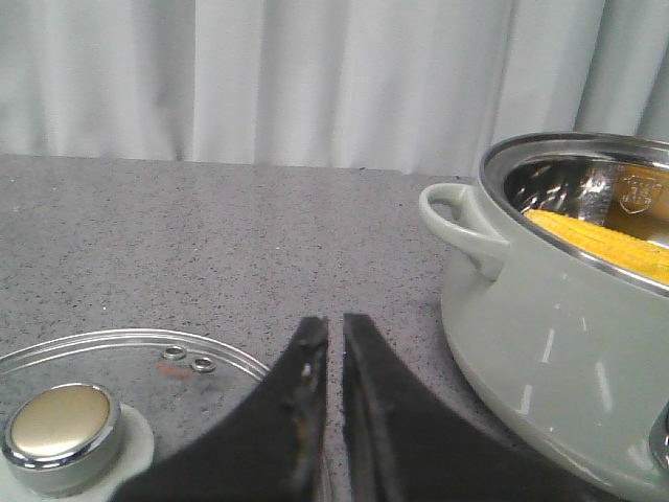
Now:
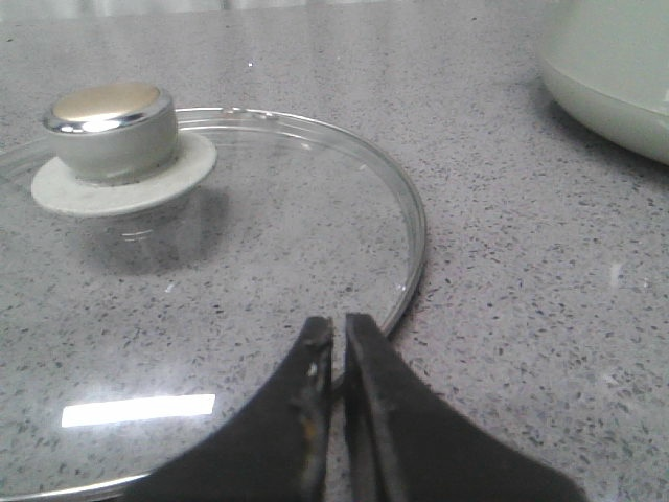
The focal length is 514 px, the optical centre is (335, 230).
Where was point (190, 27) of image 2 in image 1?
[142, 185]
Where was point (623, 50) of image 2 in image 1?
[497, 360]
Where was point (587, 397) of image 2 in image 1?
out of view
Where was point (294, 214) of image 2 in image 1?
hidden
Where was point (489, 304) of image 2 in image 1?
out of view
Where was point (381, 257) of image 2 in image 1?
out of view
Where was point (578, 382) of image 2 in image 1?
out of view
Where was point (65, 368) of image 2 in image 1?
out of view
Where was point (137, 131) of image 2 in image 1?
[86, 460]
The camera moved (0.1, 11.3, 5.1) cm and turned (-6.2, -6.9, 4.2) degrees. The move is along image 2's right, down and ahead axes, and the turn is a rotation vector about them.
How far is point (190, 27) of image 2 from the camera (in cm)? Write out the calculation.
Match in image 1: (142, 185)
Lens distortion: small
Corrected for the turn = (142, 185) rotated by (6.2, 6.9, -4.2) degrees = (203, 143)
Disparity in y = 143 − 27 = 116 px
Pixels from centre = 143 − 230 = -87 px
Depth = (focal length × move down − pixels from centre × move ahead) / disparity = (514 × 11.3 − (-87) × 5.1) / 116 = (5808.2 − (-443.7)) / 116 = 6251.9 / 116 = 53.9 cm
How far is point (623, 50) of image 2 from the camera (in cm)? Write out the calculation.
Match in image 1: (497, 360)
Lens distortion: small
Corrected for the turn = (497, 360) rotated by (6.2, 6.9, -4.2) degrees = (571, 292)
Disparity in y = 292 − 50 = 242 px
Pixels from centre = 292 − 230 = 62 px
Depth = (focal length × move down − pixels from centre × move ahead) / disparity = (514 × 11.3 − 62 × 5.1) / 242 = (5808.2 − 316.2) / 242 = 5492 / 242 = 22.7 cm
